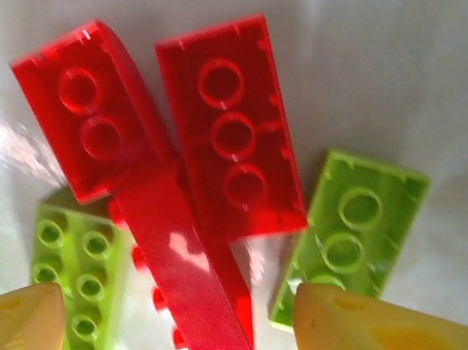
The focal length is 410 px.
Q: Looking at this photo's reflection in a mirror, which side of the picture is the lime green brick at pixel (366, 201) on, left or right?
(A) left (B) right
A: (A)
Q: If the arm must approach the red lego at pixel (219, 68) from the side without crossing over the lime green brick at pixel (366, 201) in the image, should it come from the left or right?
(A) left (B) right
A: (A)
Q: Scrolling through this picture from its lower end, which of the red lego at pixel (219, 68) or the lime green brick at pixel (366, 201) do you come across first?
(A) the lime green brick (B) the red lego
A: (A)
